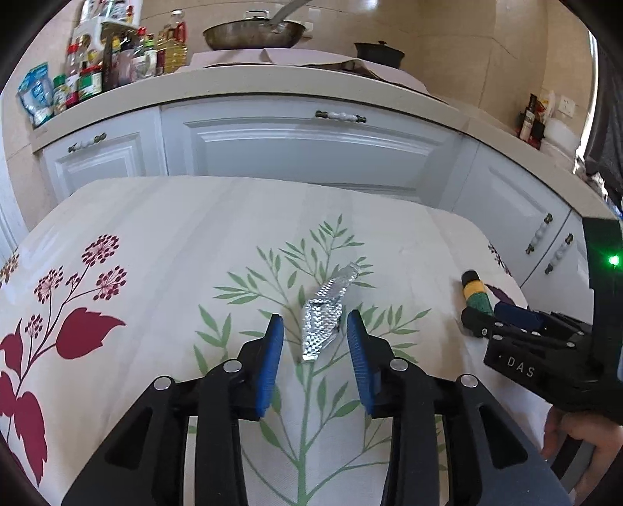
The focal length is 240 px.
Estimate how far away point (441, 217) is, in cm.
32.2
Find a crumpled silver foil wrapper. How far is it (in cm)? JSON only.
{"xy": [322, 316], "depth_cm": 15.8}
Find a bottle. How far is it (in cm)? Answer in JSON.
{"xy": [475, 293], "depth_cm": 18.3}
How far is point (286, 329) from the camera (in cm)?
15.9
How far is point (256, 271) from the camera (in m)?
0.196
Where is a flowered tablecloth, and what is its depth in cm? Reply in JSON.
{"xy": [155, 242], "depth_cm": 20.5}
